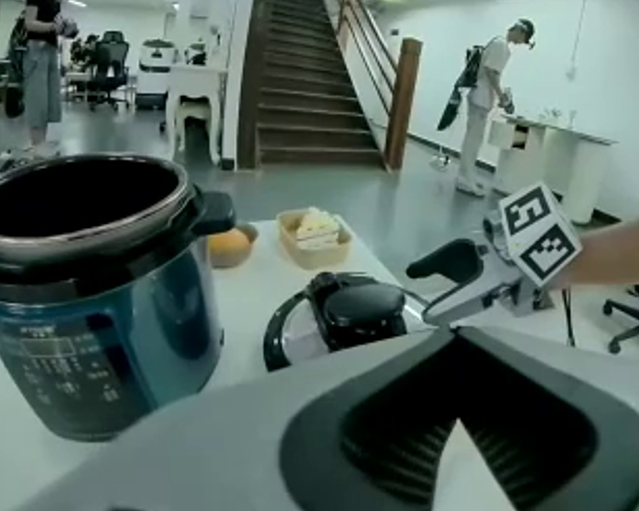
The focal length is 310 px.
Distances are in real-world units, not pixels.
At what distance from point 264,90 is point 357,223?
78.86 inches

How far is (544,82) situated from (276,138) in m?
2.698

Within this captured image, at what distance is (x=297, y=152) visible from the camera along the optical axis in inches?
111.79

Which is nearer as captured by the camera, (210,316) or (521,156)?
(210,316)

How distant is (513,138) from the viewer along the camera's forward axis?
2.113 meters

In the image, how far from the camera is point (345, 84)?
348.3 centimetres

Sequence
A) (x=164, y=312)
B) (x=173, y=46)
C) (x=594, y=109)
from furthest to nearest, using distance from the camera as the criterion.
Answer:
(x=173, y=46) → (x=594, y=109) → (x=164, y=312)

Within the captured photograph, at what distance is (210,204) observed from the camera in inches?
13.51

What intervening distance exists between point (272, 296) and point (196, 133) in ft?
11.236

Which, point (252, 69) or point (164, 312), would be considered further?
point (252, 69)

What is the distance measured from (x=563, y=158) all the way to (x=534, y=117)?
569 mm

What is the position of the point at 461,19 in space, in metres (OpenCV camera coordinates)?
(1.610, -2.996, 2.971)

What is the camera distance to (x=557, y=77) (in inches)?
80.28

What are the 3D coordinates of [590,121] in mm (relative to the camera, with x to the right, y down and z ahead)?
(2299, -1112, 1855)

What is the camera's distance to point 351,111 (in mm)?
3313

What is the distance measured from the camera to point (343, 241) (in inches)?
25.56

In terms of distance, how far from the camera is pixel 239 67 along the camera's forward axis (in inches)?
86.24

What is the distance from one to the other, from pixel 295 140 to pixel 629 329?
301.6 centimetres

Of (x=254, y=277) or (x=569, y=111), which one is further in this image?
(x=569, y=111)

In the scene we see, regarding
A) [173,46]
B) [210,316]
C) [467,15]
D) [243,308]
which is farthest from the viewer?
[173,46]

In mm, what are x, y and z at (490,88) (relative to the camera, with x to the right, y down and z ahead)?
(1431, -1460, 2191)

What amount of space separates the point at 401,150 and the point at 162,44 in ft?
14.300

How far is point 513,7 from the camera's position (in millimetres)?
2244
